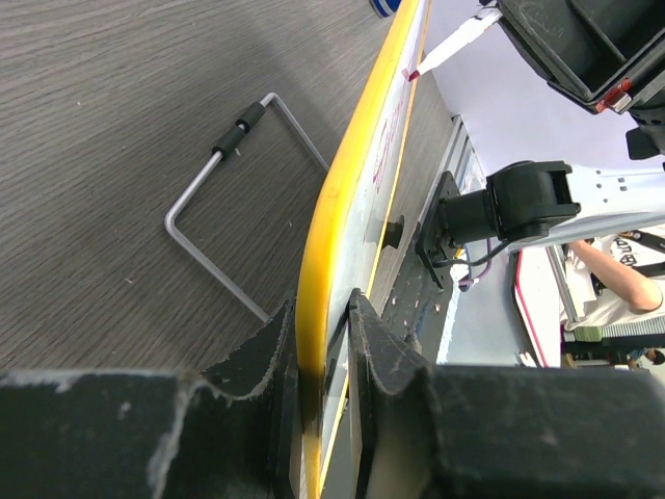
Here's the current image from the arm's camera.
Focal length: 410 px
how far left-right is the marker @ 476,25 relative to the hand
Use cm. 7.8 right
Robot, how far forward along the approach axis is the marker @ 476,25 from your fingertips? Use cm. Just the number. 13.9
